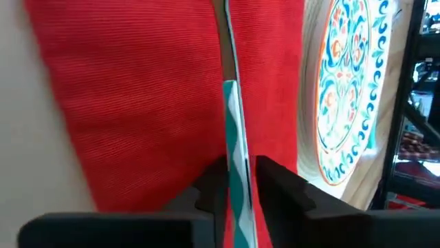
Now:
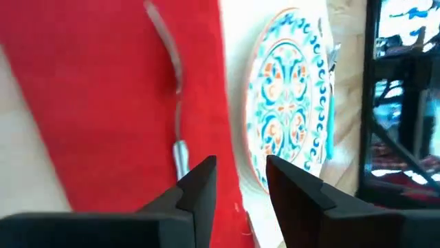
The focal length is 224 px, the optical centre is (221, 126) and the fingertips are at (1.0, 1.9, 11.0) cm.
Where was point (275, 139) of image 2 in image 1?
[330, 111]
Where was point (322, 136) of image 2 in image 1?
[372, 118]
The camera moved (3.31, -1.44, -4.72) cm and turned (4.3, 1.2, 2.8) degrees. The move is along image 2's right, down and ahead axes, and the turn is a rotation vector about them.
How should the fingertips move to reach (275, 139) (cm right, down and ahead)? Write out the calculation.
Same point in image 1: (330, 111)
Lens distortion: small
Without the rotation = (330, 111) rotated by (-4.3, -1.2, -2.8) degrees = (323, 123)
Disparity in x = 323 - 275 = 48 px
Pixels from centre = 323 - 221 = 102 px
Depth = (focal length · move right - pixels from centre · move ahead) / disparity = (224 · 3.31 - 102 · (-4.72)) / 48 = (741.44 - (-481.44)) / 48 = 1222.88 / 48 = 25.5 cm
Right of the camera = (x - centre x) · depth / focal length = (275 - 221) · 25.5 / 224 = 6.1 cm
Down from the camera = (y - centre y) · depth / focal length = (139 - 126) · 25.5 / 224 = 1.5 cm
From the fingertips = (right, down, depth) - fingertips = (6.1, 1.5, 25.5) - (1.0, 1.9, 11.0) = (5.1, -0.4, 14.5) cm
If I closed now, would that point be between the fingertips? no
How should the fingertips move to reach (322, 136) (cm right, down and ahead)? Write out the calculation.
Same point in image 1: (372, 118)
Lens distortion: small
Without the rotation = (372, 118) rotated by (-4.3, -1.2, -2.8) degrees = (365, 128)
Disparity in x = 365 - 322 = 43 px
Pixels from centre = 365 - 221 = 144 px
Depth = (focal length · move right - pixels from centre · move ahead) / disparity = (224 · 3.31 - 144 · (-4.72)) / 43 = (741.44 - (-679.68)) / 43 = 1421.12 / 43 = 33.0 cm
Right of the camera = (x - centre x) · depth / focal length = (322 - 221) · 33.0 / 224 = 14.9 cm
Down from the camera = (y - centre y) · depth / focal length = (136 - 126) · 33.0 / 224 = 1.5 cm
From the fingertips = (right, down, depth) - fingertips = (14.9, 1.5, 33.0) - (1.0, 1.9, 11.0) = (13.9, -0.4, 22.0) cm
If I closed now, would that point be between the fingertips? no
